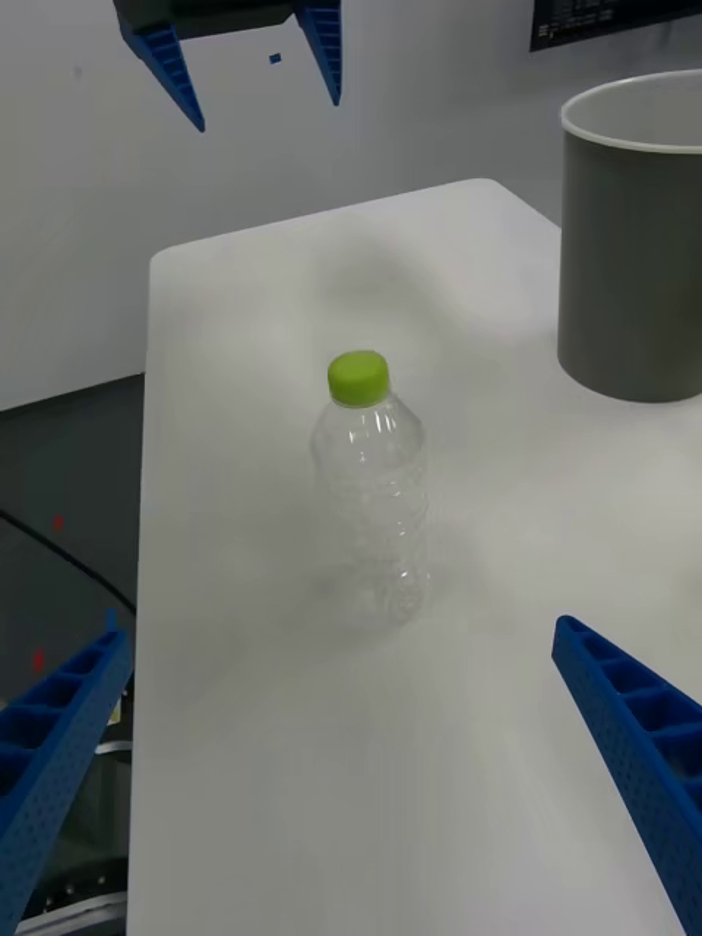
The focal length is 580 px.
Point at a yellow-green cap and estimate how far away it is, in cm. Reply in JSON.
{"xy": [354, 378], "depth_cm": 28.2}
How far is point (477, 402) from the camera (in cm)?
57.6
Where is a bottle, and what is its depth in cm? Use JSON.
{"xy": [372, 465], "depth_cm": 30.1}
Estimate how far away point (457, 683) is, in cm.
37.5
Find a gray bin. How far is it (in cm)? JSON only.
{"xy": [632, 180], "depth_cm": 40.8}
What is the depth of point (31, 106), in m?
1.41
